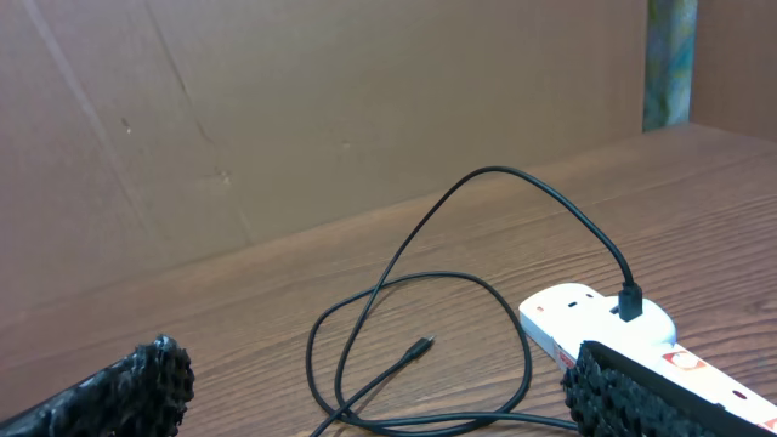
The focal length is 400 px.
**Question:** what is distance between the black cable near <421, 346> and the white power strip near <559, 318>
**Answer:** My estimate is 4.5 inches.

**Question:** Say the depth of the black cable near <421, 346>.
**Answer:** Maybe 13.4 inches.

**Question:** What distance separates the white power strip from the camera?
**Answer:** Estimated at 11.8 inches.

